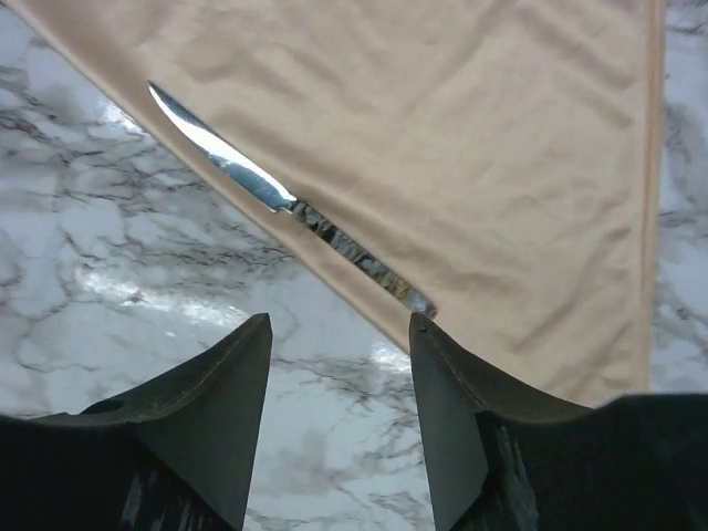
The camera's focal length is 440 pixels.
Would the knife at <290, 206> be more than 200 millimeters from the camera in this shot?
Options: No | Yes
Yes
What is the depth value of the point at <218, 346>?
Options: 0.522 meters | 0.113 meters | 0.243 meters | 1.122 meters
0.113 meters
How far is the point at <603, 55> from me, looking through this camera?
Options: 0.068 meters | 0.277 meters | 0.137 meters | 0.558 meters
0.277 meters
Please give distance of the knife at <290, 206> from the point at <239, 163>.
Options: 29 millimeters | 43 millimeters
43 millimeters
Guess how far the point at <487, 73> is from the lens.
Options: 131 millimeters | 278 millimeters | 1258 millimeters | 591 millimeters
278 millimeters
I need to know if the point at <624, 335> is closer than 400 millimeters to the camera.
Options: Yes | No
Yes
